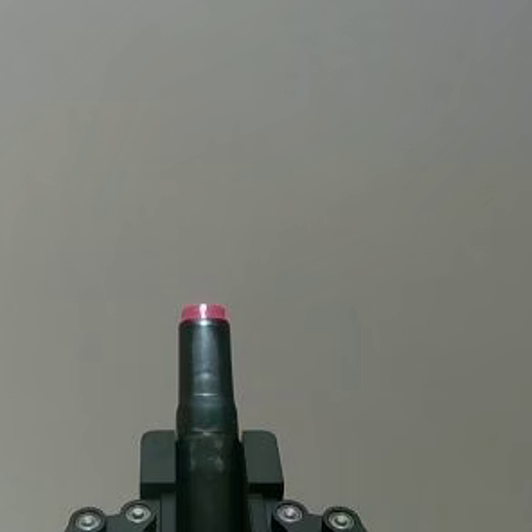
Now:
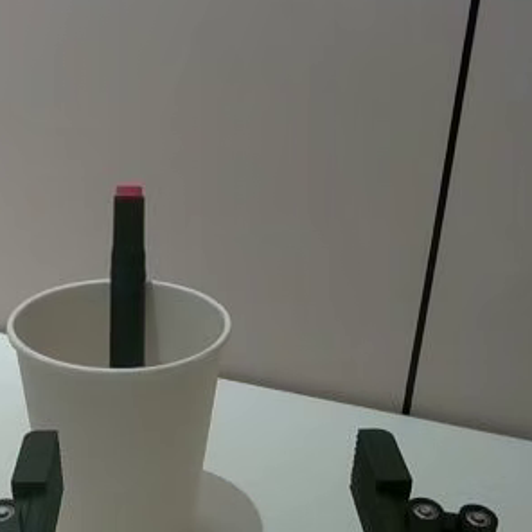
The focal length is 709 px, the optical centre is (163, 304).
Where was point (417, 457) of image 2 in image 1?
out of view
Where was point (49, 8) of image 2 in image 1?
[27, 261]
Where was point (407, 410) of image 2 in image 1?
out of view
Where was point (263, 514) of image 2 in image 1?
out of view
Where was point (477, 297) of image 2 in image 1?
out of view
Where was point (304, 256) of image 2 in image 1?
out of view
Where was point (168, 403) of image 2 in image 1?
out of view
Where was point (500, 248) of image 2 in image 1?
out of view
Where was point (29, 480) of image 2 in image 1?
on the gripper
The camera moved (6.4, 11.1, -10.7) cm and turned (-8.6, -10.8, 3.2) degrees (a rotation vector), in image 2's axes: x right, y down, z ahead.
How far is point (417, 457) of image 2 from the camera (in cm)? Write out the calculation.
In image 1: out of view, so can't triangulate
Depth ~ 38.7 cm
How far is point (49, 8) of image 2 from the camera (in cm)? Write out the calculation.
In image 1: (27, 261)
Lens distortion: small
Corrected for the turn = (27, 261) rotated by (8.6, 10.8, -3.2) degrees = (156, 158)
Disparity in y = 158 - 8 = 150 px
Pixels from centre = 158 - 304 = -146 px
Depth = (focal length * move down - pixels from centre * move ahead) / disparity = (709 * 11.1 - (-146) * (-10.7)) / 150 = (7869.9 - 1562.2) / 150 = 6307.7 / 150 = 42.1 cm
